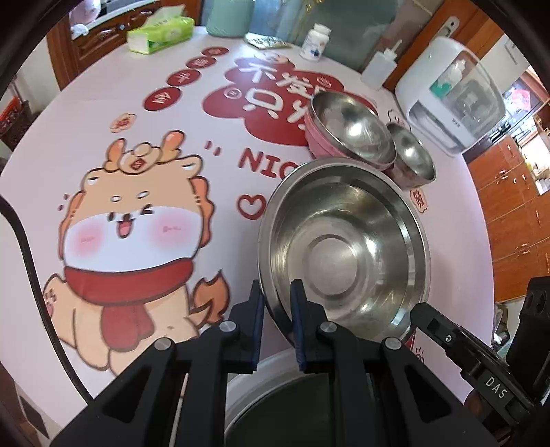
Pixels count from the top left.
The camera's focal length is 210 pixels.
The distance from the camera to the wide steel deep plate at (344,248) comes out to 181 mm.
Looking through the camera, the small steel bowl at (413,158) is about 274 mm away.
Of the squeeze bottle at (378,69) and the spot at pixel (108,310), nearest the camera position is the spot at pixel (108,310).
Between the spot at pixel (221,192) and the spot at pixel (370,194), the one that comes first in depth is the spot at pixel (370,194).
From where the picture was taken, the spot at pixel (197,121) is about 229 mm away.
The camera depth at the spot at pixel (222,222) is 196 mm.
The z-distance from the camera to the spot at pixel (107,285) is 145 mm.
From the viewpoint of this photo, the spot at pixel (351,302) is 168 mm away.
